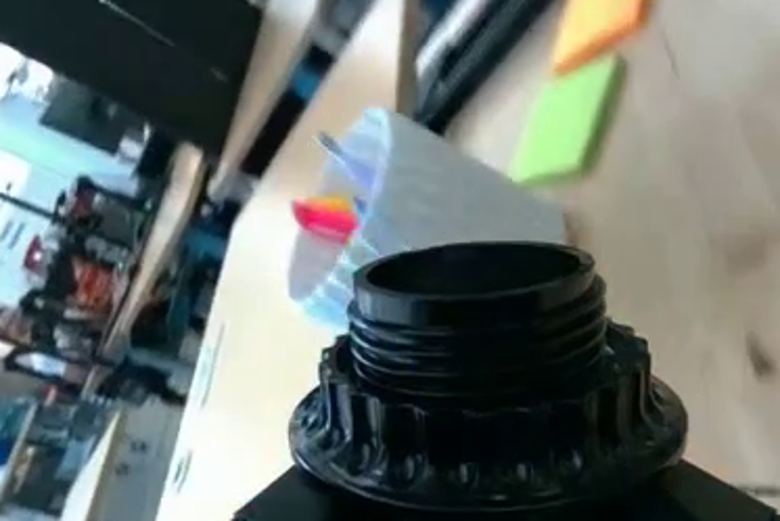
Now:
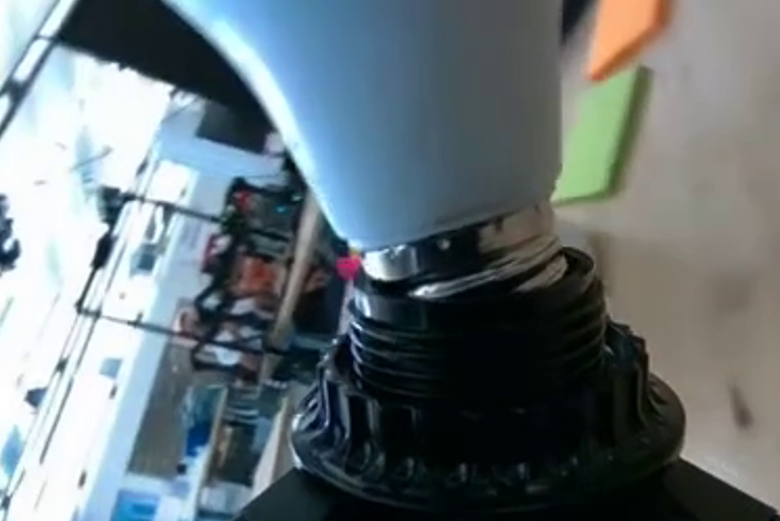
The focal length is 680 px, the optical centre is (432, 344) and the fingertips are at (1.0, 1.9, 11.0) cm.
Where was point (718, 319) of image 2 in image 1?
[726, 277]
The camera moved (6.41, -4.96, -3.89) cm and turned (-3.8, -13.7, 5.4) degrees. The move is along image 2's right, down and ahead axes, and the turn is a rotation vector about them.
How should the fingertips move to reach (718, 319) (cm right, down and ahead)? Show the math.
Match in image 1: (726, 277)
Lens distortion: small
Corrected for the turn = (726, 277) rotated by (3.8, 13.7, -5.4) degrees = (939, 177)
Shift in x = 939 − 718 = 221 px
Pixels from centre = 939 − 432 = 507 px
Depth = (focal length × move right − pixels from centre × move ahead) ÷ shift = (680 × 6.41 − 507 × (-3.89)) ÷ 221 = (4358.8 − (-1972.23)) ÷ 221 = 6331.03 ÷ 221 = 28.6 cm
Right of the camera = (x − centre x) × depth ÷ focal length = (718 − 432) × 28.6 ÷ 680 = 12.0 cm
Down from the camera = (y − centre y) × depth ÷ focal length = (319 − 344) × 28.6 ÷ 680 = -1.1 cm
From the fingertips = (right, down, depth) − fingertips = (12.0, -1.1, 28.6) − (1.0, 1.9, 11.0) = (11.0, -3.0, 17.6) cm
Would closing now pinch that exact spot? no
